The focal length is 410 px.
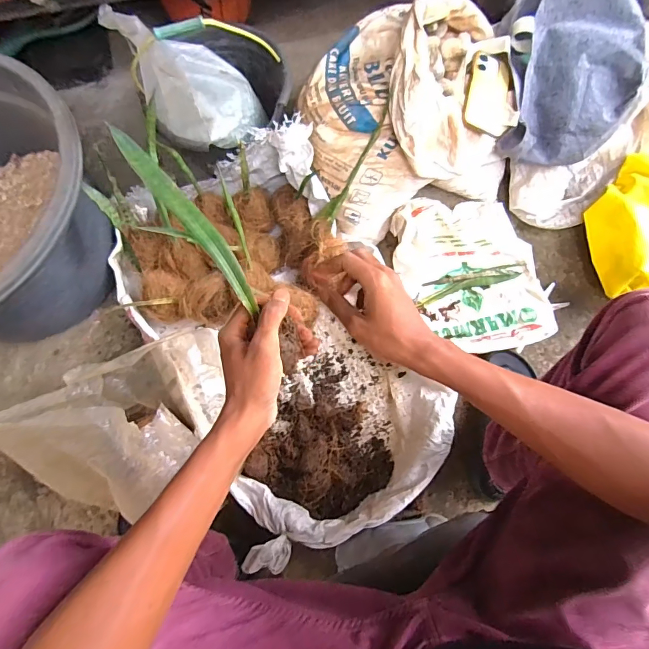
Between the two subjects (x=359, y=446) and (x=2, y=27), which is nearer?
(x=359, y=446)

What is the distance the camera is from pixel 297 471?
74.4 cm

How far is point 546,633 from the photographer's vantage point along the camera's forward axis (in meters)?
0.371

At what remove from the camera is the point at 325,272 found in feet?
1.400

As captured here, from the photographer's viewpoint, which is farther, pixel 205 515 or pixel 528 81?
pixel 528 81

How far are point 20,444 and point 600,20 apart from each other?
3.960ft

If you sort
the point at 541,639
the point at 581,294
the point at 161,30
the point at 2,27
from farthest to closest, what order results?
1. the point at 2,27
2. the point at 581,294
3. the point at 161,30
4. the point at 541,639

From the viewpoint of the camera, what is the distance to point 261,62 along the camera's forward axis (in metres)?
0.829

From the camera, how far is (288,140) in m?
0.757

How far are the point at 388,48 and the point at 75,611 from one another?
84.6cm

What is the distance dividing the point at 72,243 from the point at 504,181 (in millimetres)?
862

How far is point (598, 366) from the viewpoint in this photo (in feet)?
1.198

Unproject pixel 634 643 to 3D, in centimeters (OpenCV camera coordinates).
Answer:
(27.0, 27.7, 34.0)

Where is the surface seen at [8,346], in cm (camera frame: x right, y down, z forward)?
(-63.3, 4.3, 85.3)

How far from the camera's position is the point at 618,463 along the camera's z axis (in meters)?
0.294

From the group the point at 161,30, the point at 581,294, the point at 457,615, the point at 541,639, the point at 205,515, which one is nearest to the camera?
the point at 205,515

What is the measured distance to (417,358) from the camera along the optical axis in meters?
0.369

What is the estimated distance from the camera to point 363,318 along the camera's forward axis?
386 mm

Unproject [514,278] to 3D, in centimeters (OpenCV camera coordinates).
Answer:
(40.1, -9.8, 83.8)

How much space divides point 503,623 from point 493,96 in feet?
2.663

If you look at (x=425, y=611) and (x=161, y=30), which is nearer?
(x=425, y=611)

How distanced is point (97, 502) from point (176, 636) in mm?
473

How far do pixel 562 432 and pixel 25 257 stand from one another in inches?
27.69
